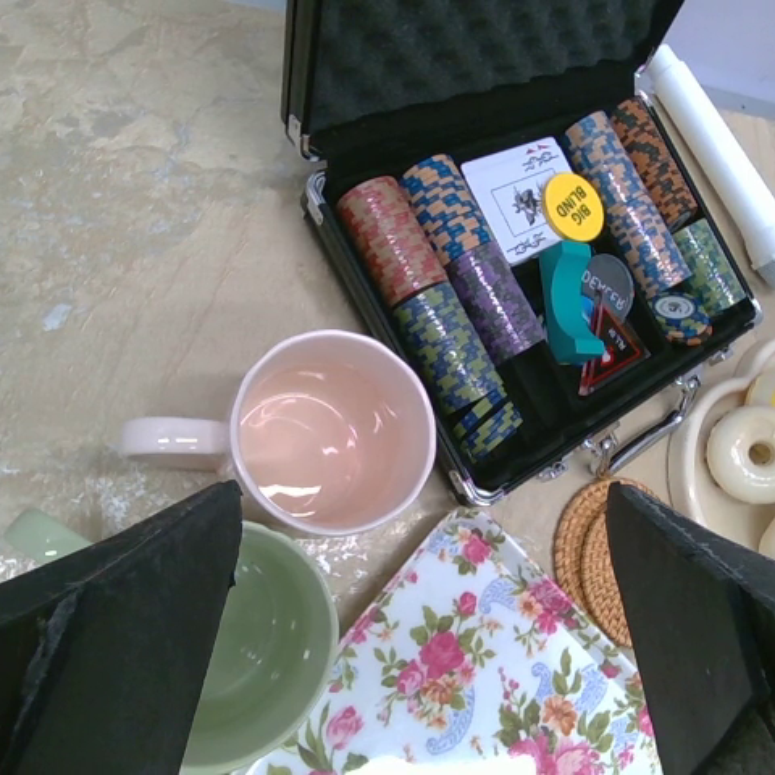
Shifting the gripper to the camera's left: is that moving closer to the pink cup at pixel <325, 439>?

Yes.

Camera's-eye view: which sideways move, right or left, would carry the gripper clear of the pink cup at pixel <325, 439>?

Right.

